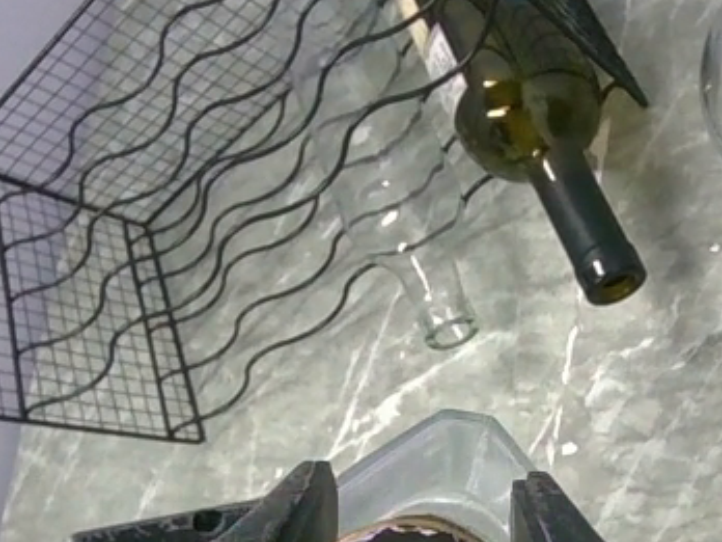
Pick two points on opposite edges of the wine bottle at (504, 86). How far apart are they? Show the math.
Actual size ≈ 6.9 cm
Opposite edges: (450, 115), (578, 48)
Apparent size = √((578 − 450)² + (115 − 48)²) = 144 px
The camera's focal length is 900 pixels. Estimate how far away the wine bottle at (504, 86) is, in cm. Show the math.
Distance from the camera = focal length × actual size ÷ apparent size = 900 × 6.9 ÷ 144 = 43.1 cm
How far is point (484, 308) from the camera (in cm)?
50.4
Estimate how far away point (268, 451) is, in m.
0.581
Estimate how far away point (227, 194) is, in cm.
65.0
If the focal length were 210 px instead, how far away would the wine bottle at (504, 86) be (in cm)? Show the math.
Distance from the camera = focal length × actual size ÷ apparent size = 210 × 6.9 ÷ 144 = 10.1 cm
